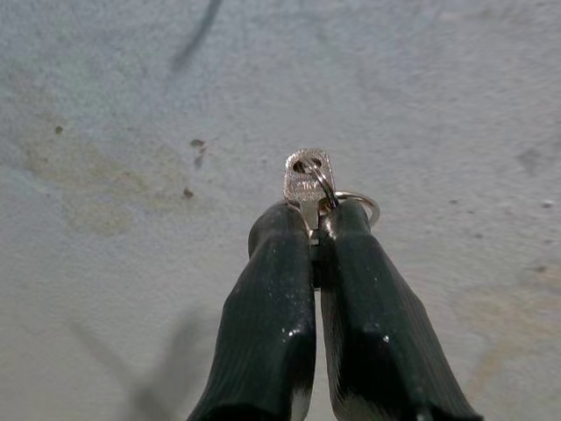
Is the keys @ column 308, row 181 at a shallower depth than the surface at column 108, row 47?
yes
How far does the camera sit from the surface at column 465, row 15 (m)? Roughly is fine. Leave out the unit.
0.12
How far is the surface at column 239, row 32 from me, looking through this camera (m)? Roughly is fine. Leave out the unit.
0.13
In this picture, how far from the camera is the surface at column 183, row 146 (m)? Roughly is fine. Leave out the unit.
0.16
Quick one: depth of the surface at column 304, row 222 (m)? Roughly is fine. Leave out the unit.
0.10
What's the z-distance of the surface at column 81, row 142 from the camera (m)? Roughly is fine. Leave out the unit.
0.16
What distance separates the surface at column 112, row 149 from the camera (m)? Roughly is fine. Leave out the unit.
0.16
